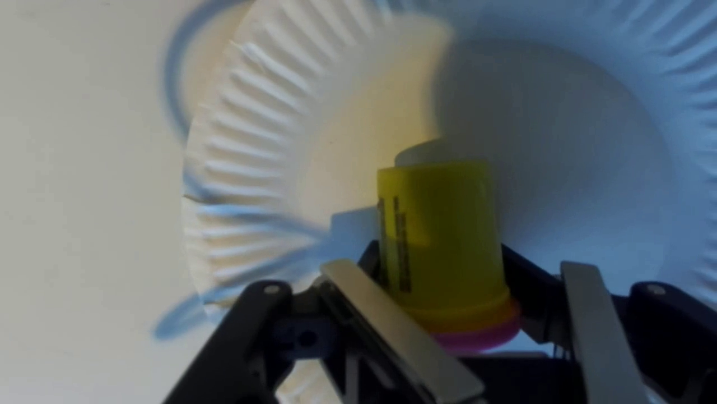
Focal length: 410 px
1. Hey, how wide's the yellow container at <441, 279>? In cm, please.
3.7
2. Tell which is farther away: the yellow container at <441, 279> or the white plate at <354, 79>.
white plate
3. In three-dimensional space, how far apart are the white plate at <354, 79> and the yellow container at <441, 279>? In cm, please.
7.4
